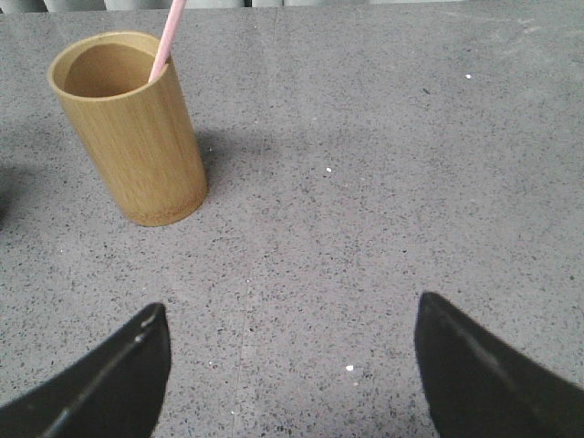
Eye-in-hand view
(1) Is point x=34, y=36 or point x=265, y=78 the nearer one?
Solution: point x=265, y=78
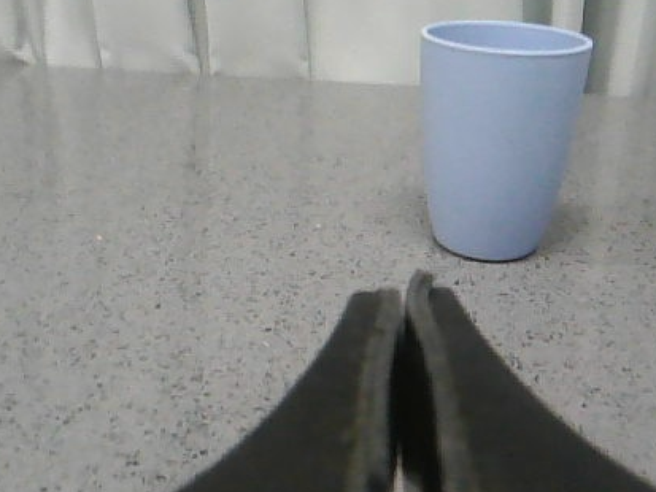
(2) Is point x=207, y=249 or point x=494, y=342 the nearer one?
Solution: point x=494, y=342
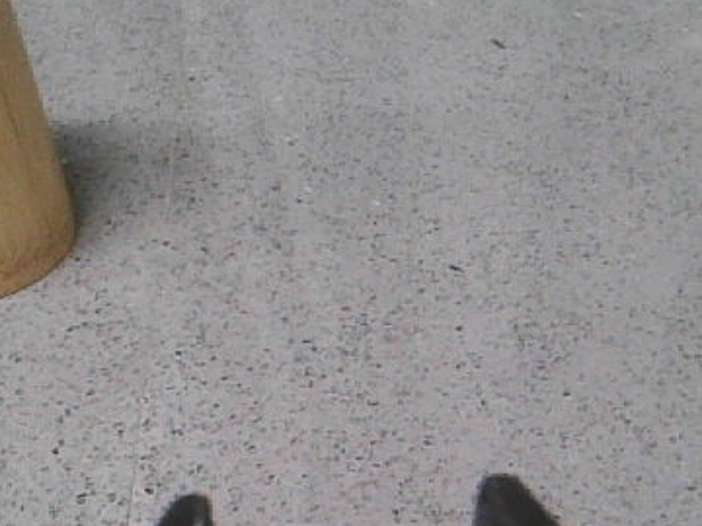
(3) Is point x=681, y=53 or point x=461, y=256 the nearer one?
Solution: point x=461, y=256
